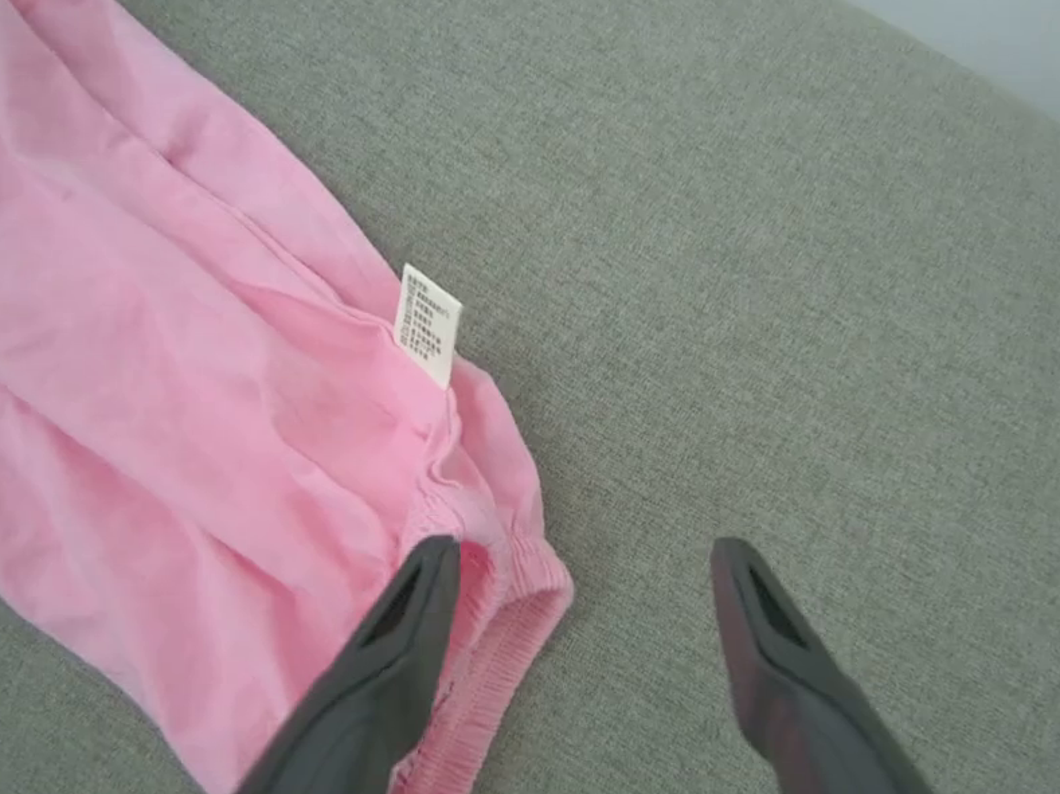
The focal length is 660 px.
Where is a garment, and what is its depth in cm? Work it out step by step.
Position in the image: (67, 296)
Opposite edges: (6, 599), (339, 205)
Size in pixels = sqrt((339 - 6)**2 + (599 - 205)**2) = 516 px
Actual size ~ 16.7 cm
Depth = focal length * actual size / size in pixels = 660 * 16.7 / 516 = 21.4 cm
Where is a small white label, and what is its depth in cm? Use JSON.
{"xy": [425, 327], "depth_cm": 21.3}
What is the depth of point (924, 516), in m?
0.234
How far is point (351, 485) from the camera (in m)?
0.205
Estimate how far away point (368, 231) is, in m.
0.243
